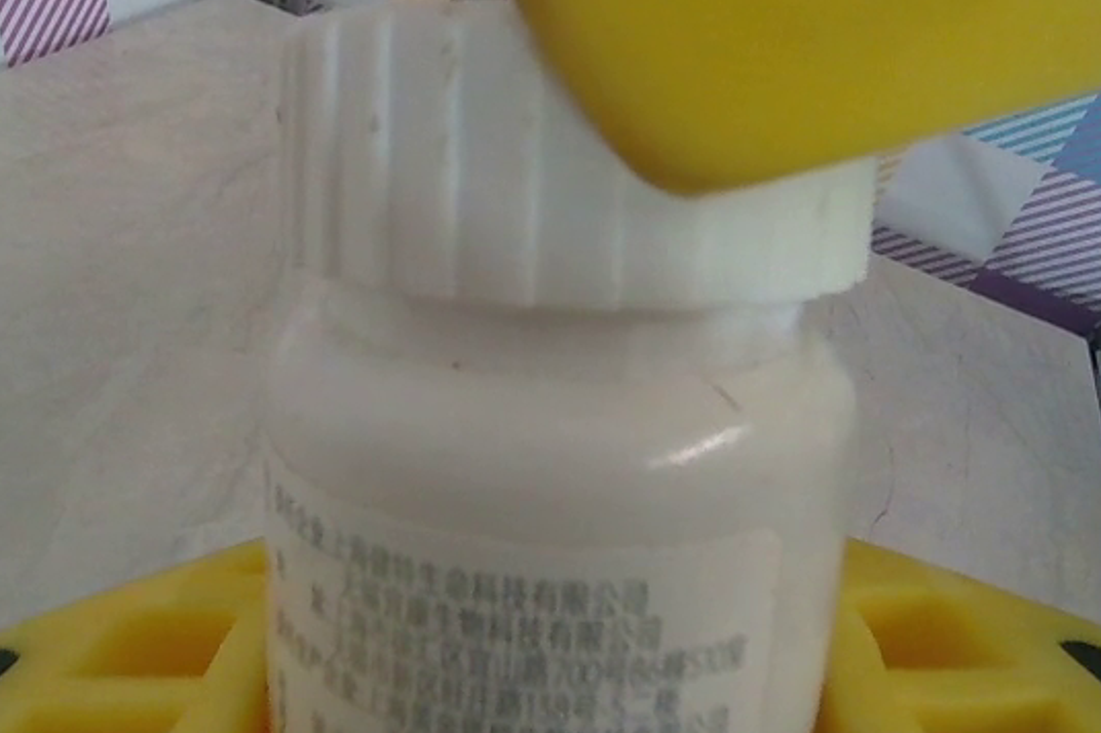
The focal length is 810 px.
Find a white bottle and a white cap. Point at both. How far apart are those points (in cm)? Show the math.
White bottle: at (561, 423), depth ~ 4.9 cm
White cap: at (450, 177), depth ~ 4.9 cm
Offset in the image plane ~ 1.6 cm
Depth offset = 4.9 - 4.9 = 0.0 cm
Distance = sqrt(offset in the image plane**2 + depth offset**2) = sqrt(1.6**2 + 0.0**2) = 1.6 cm
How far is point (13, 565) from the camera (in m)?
0.282
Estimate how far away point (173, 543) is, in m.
0.301
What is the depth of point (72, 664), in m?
0.060
